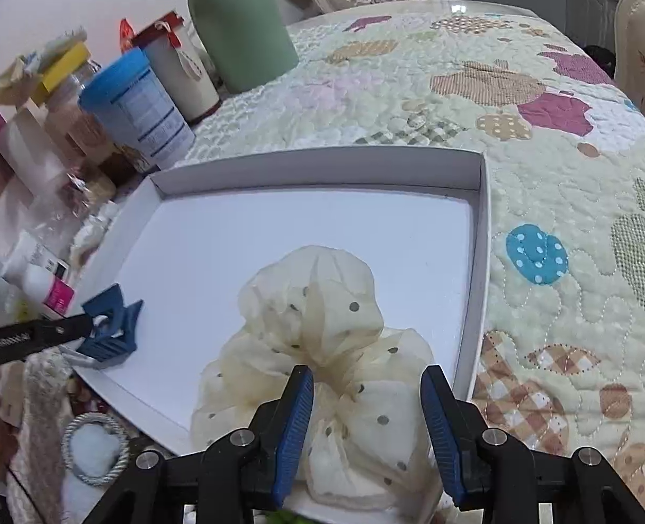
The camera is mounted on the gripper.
* **viewer distance to pixel (231, 90):** 48.2 cm
* **pixel (414, 195) depth from viewpoint:** 21.7 cm
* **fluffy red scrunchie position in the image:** fluffy red scrunchie not found
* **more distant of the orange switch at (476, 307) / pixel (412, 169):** no orange switch visible
